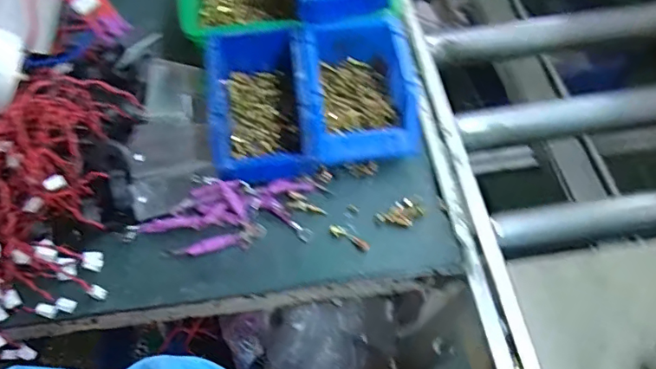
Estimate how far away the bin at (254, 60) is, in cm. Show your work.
Endpoints: (257, 32), (257, 183)
Physical size: about 16.3 cm
Size in the image = 183 - 32 = 151 px
Focal length: about 510 px
Distance = focal length * physical size / size in the image = 510 * 16.3 / 151 = 55.1 cm
